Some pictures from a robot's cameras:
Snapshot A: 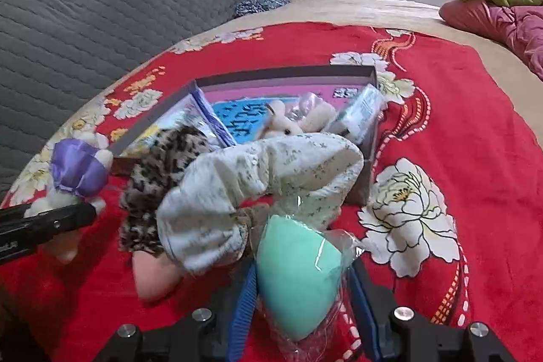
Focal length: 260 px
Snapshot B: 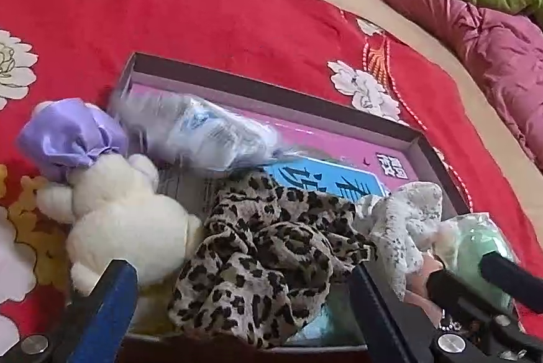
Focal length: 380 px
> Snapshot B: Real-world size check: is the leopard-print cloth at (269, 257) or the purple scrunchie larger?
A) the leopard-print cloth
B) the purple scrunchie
A
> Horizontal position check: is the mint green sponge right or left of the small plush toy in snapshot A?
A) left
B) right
B
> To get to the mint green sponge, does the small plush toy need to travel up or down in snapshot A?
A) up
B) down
B
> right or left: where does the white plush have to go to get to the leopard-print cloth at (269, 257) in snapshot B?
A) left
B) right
B
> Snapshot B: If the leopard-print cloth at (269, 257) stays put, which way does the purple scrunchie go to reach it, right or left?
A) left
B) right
B
